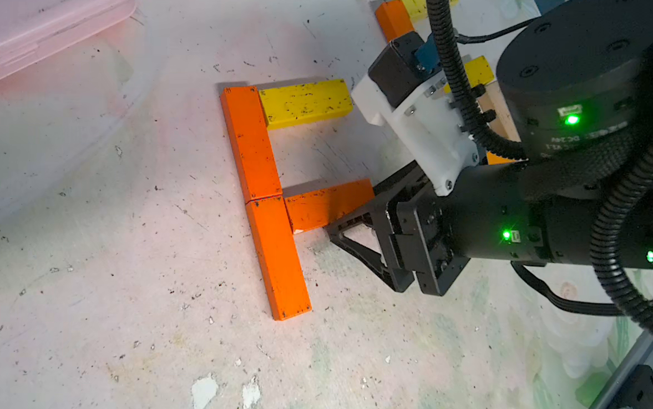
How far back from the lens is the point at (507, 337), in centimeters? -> The camera is 41.2 cm from the point at (507, 337).
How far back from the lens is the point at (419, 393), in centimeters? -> The camera is 34.1 cm from the point at (419, 393).
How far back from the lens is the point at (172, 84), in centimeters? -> The camera is 28.4 cm from the point at (172, 84).
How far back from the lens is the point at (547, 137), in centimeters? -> The camera is 16.4 cm from the point at (547, 137).
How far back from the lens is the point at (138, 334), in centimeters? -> The camera is 23.7 cm from the point at (138, 334).
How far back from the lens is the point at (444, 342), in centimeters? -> The camera is 36.8 cm from the point at (444, 342).
